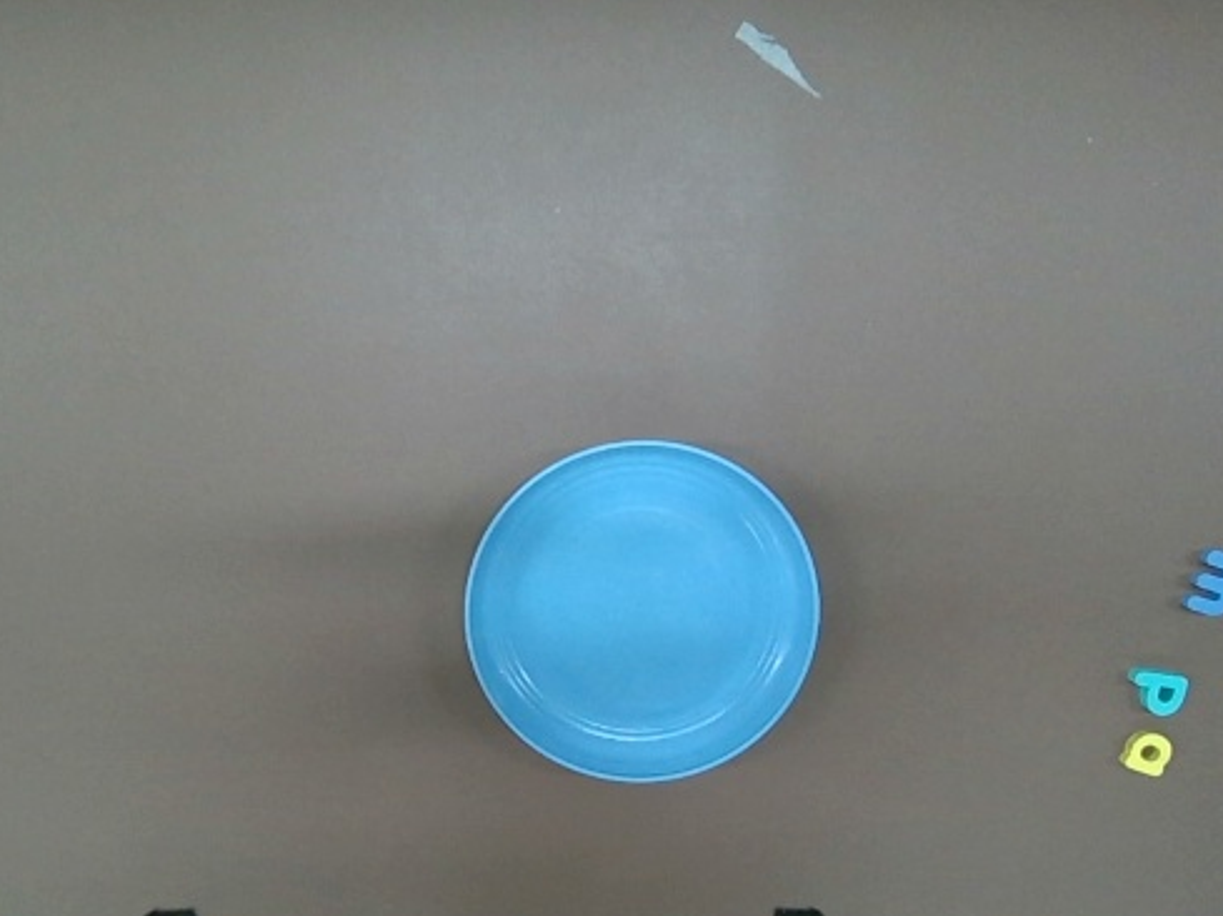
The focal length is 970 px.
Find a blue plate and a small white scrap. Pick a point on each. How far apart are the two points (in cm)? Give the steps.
Blue plate: pixel (639, 591), depth ≈ 55.5 cm
Small white scrap: pixel (761, 41), depth ≈ 49.9 cm
Gap in the image plane ≈ 29.3 cm
Depth gap = 55.5 - 49.9 = 5.6 cm
Total distance = √(gap in the image plane² + depth gap²) = √(29.3² + 5.6²) = 29.8 cm
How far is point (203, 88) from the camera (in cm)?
51.1
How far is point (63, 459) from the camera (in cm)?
55.4
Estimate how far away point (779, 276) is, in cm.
52.3
